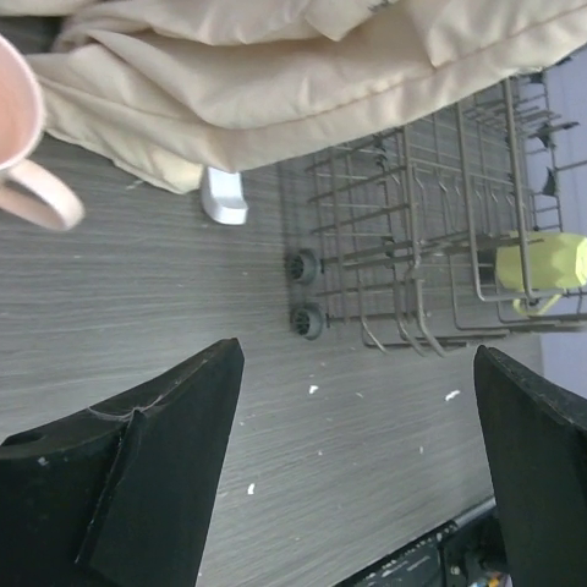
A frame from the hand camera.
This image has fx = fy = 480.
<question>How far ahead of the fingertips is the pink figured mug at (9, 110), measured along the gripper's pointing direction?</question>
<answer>~173 millimeters</answer>
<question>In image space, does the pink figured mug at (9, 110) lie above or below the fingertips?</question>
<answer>above</answer>
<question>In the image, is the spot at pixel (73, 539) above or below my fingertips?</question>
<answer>below</answer>
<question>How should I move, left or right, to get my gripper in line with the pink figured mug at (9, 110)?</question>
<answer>left</answer>
